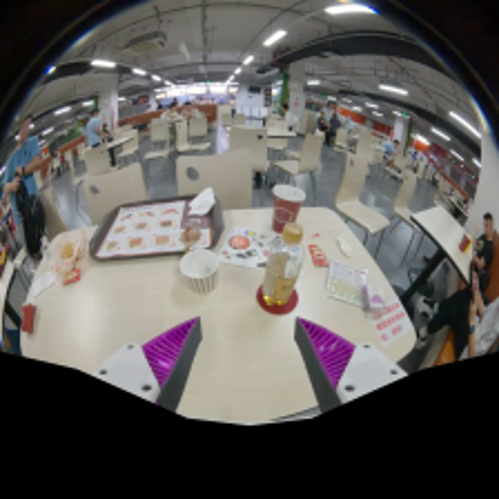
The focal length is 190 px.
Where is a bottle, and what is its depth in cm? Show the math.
Position in the image: (286, 257)
Edge pixels: (268, 260), (300, 268)
Size in pixels = sqrt((300 - 268)**2 + (268 - 260)**2) = 33 px
True size ~ 5.4 cm
Depth = focal length * true size / size in pixels = 190 * 5.4 / 33 = 31.1 cm
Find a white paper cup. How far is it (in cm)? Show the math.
Position in the image: (199, 268)
Edge pixels: (199, 250), (199, 292)
Size in pixels = 292 - 250 = 42 px
True size ~ 8.9 cm
Depth = focal length * true size / size in pixels = 190 * 8.9 / 42 = 40.3 cm
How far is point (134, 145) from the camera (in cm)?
269.0
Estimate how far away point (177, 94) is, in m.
4.946
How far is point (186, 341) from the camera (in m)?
0.104
